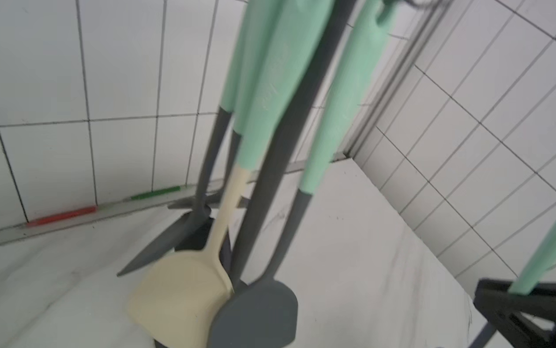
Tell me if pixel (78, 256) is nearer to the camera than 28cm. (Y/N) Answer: N
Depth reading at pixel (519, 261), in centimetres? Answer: approx. 53cm
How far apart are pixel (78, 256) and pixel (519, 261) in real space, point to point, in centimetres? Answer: approx. 74cm
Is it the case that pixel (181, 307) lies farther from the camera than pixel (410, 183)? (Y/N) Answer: N
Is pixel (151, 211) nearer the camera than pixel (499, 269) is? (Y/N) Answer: Y
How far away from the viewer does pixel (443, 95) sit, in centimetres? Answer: approx. 60cm
